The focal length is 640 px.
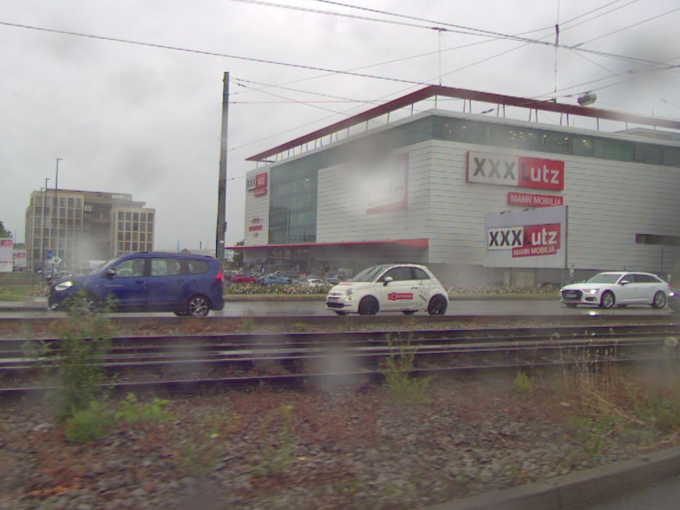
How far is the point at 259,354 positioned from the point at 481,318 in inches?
383

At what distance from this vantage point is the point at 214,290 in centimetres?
1614

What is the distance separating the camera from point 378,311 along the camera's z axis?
16974 mm

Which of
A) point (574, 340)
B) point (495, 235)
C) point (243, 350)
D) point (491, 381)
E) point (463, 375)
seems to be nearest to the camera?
point (491, 381)

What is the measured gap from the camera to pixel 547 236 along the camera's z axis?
48952 mm

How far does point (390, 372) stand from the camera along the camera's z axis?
922cm

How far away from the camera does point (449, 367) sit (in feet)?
32.4

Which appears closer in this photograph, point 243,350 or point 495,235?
point 243,350

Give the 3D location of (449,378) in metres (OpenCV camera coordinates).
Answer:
(1.46, 1.62, 9.21)

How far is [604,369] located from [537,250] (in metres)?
41.6

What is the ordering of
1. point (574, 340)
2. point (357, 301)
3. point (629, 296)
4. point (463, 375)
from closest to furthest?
1. point (463, 375)
2. point (574, 340)
3. point (357, 301)
4. point (629, 296)

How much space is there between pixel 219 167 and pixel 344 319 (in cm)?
2086

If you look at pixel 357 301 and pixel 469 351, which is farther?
pixel 357 301

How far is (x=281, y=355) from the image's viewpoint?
1008 cm

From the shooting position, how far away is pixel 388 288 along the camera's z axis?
1861cm

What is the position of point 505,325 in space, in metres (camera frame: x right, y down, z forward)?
(3.96, 1.67, 16.66)

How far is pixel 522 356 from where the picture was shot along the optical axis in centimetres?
1193

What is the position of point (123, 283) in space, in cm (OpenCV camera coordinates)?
(-523, 67, 1495)

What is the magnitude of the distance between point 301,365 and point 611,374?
4.15m

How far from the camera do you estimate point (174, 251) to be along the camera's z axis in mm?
15852

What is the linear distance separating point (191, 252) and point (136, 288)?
1709 millimetres

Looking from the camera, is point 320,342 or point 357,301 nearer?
point 320,342

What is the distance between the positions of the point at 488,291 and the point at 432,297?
1914 centimetres
